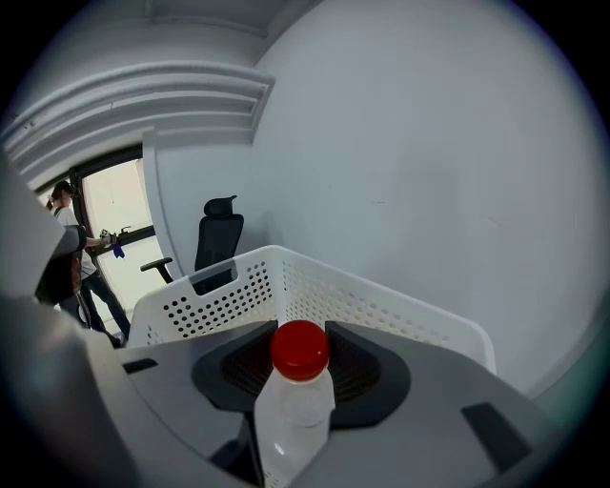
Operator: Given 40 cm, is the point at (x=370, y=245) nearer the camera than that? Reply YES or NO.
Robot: NO.
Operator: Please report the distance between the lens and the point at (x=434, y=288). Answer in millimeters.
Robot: Approximately 505 mm.
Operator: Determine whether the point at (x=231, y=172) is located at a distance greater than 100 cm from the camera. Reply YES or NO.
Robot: YES.
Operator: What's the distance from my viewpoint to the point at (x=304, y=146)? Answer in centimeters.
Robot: Approximately 85.9 cm.
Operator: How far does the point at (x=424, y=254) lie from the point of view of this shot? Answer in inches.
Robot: Approximately 20.4 in.
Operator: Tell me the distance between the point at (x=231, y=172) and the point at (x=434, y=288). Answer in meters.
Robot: Approximately 1.924 m.
